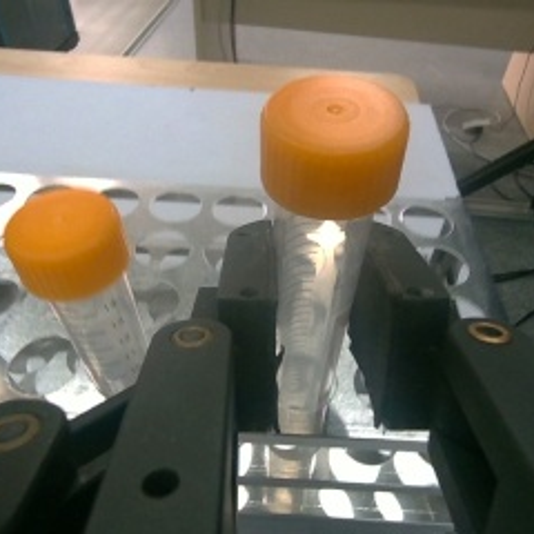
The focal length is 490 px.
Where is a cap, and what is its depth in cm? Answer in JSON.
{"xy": [63, 234], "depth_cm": 8.5}
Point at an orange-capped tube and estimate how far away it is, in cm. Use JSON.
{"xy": [334, 121], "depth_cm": 6.1}
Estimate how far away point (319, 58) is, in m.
2.14
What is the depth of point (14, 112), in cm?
36.5
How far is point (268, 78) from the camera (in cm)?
46.7
